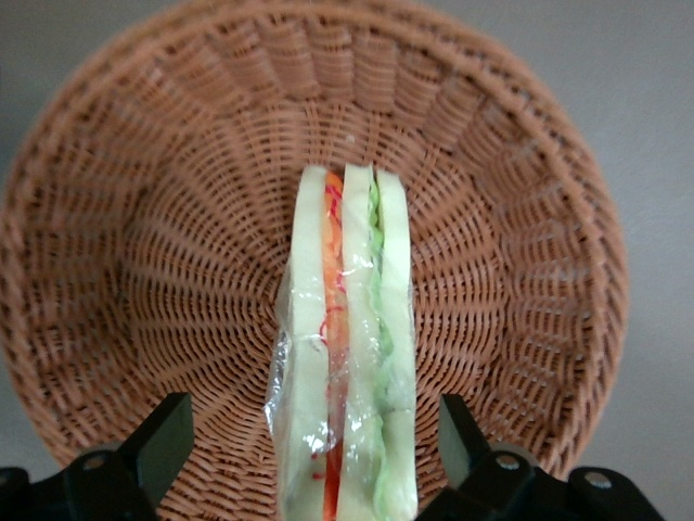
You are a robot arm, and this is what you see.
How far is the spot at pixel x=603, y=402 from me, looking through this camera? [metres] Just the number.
0.193

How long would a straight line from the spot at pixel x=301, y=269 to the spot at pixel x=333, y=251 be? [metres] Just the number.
0.015

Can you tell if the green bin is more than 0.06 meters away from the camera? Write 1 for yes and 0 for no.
Not visible.

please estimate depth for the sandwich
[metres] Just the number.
0.150

